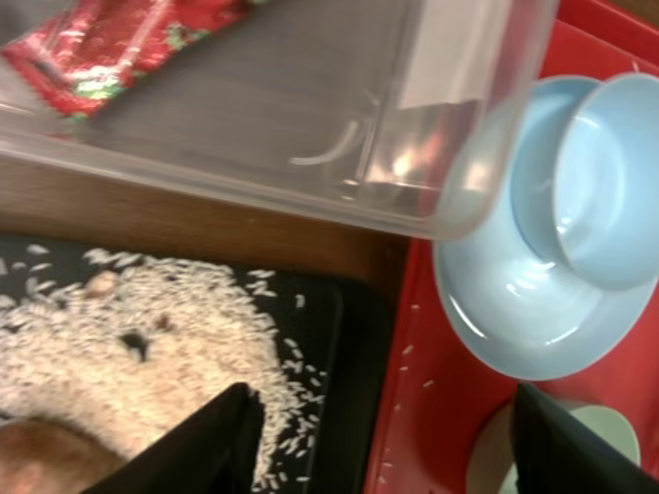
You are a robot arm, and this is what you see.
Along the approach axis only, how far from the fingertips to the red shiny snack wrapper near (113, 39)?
Around 11.7 cm
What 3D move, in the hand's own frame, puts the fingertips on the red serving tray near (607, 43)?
Right: 14.1 cm, then up: 6.6 cm, then forward: 24.0 cm
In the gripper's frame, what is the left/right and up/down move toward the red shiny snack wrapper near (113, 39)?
Left: 10.5 cm, then up: 7.0 cm
